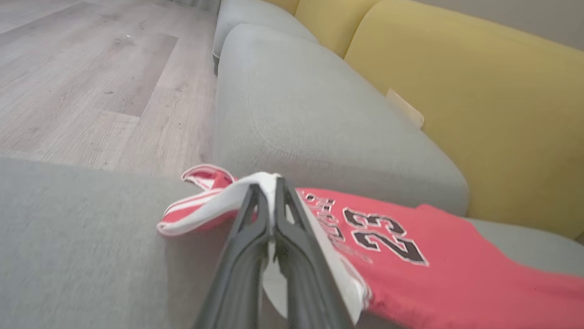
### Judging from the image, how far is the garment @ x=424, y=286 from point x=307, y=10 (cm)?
229.9 cm

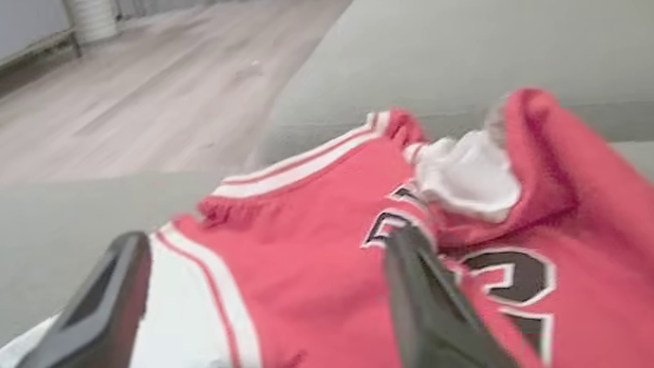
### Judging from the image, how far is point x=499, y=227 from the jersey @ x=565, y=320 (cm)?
6.0 cm

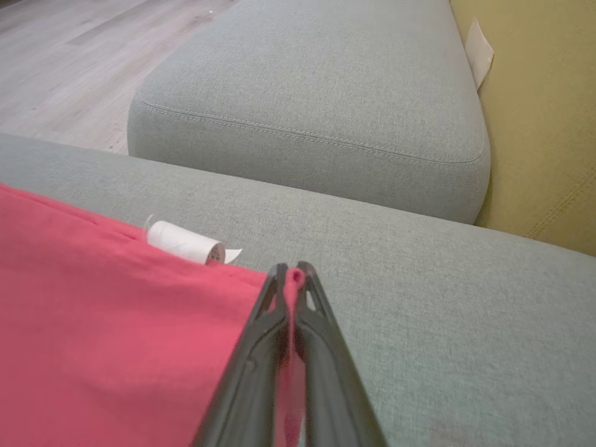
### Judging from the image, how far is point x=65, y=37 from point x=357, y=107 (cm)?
174.3 cm

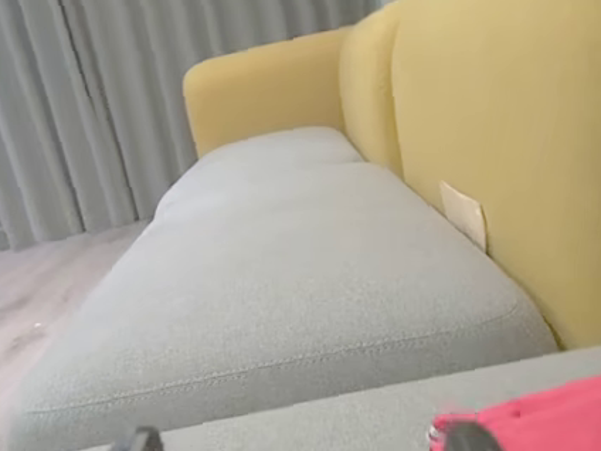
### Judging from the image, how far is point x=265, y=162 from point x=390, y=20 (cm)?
51.1 cm

